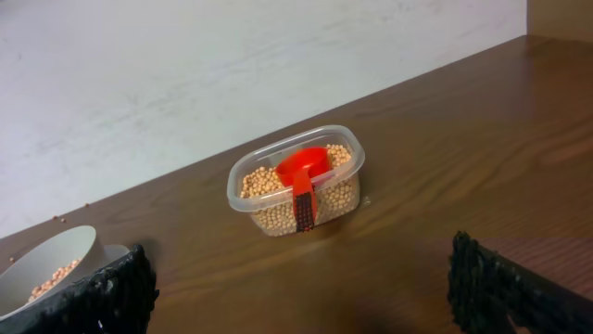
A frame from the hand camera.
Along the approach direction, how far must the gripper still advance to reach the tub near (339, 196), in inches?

8.4 inches ahead.

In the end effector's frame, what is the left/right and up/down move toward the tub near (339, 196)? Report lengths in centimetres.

Shift 4.9 centimetres right and 9.6 centimetres down.

